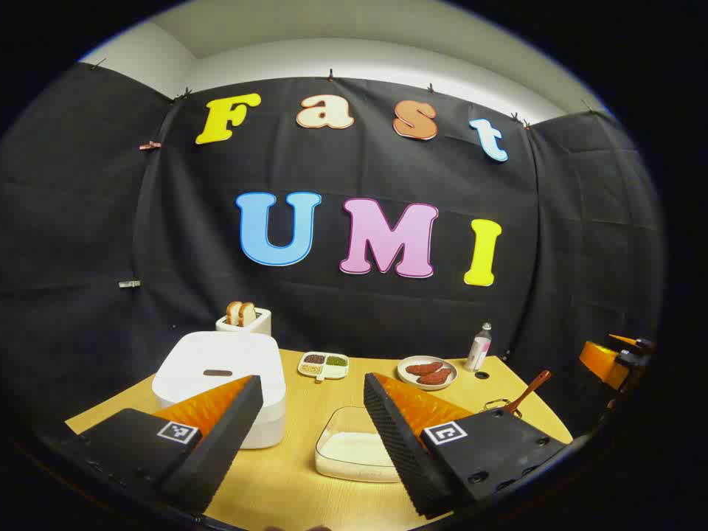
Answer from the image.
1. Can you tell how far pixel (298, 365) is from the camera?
around 27.0 inches
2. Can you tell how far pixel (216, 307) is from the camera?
around 32.1 inches
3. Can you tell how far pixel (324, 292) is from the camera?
around 33.8 inches
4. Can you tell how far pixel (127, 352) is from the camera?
around 23.2 inches
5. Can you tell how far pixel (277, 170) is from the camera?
around 31.7 inches
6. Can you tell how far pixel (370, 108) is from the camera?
around 31.3 inches
